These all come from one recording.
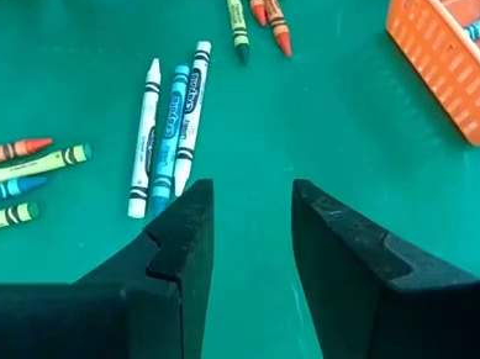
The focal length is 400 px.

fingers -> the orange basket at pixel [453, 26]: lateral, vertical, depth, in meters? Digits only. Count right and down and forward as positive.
+0.095, -0.037, +0.092
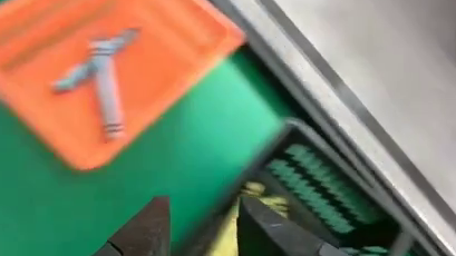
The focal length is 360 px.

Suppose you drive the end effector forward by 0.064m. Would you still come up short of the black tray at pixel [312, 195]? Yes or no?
Yes
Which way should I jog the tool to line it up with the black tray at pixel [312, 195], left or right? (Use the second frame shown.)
right
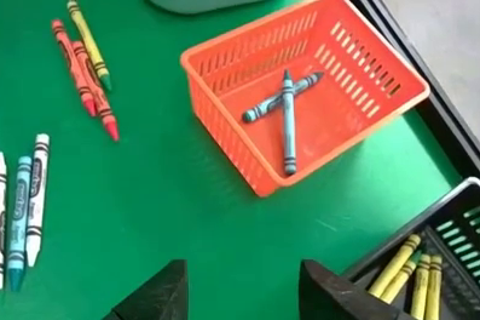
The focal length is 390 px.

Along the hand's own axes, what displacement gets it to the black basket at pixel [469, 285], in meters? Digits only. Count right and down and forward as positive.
+0.181, +0.097, +0.161
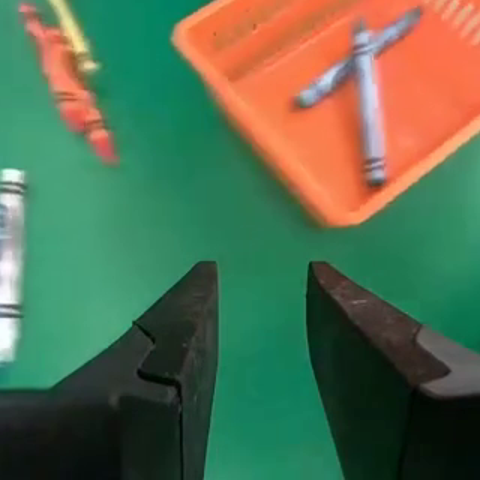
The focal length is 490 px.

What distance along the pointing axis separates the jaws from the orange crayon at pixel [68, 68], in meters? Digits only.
0.178
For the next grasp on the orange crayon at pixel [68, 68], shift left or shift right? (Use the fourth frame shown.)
left
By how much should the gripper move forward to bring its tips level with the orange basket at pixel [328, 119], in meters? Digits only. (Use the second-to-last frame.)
0.239
